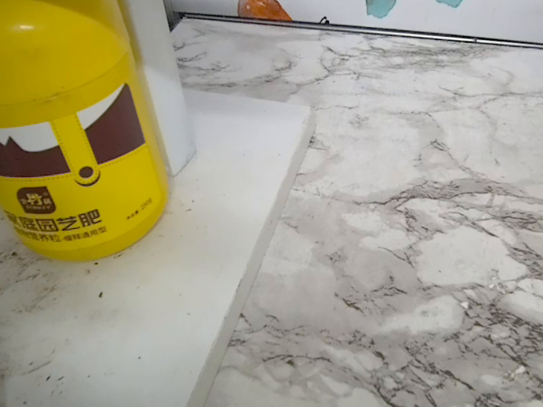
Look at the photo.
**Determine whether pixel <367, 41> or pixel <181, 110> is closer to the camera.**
Pixel <181, 110>.

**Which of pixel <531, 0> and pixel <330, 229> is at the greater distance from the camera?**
Pixel <531, 0>.

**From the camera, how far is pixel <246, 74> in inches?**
15.6 inches.

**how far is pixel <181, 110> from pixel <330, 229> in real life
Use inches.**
4.0 inches.

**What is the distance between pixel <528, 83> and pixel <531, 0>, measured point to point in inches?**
4.5 inches.

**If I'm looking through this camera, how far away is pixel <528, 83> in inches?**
14.0 inches.

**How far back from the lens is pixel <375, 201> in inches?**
11.1 inches.

